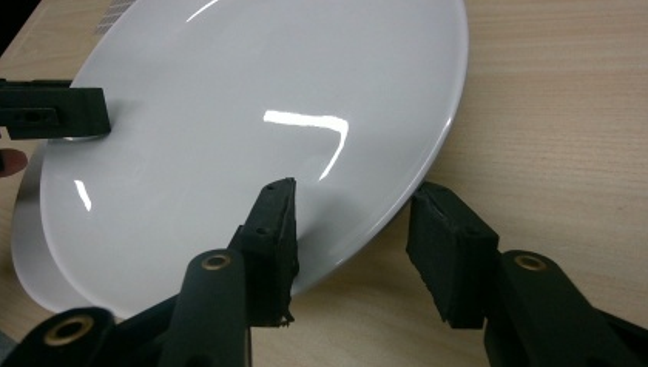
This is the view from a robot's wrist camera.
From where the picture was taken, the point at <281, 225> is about 2.9 in away.
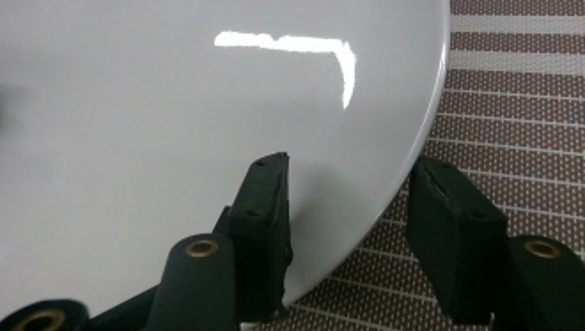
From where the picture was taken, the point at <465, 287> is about 2.8 in away.
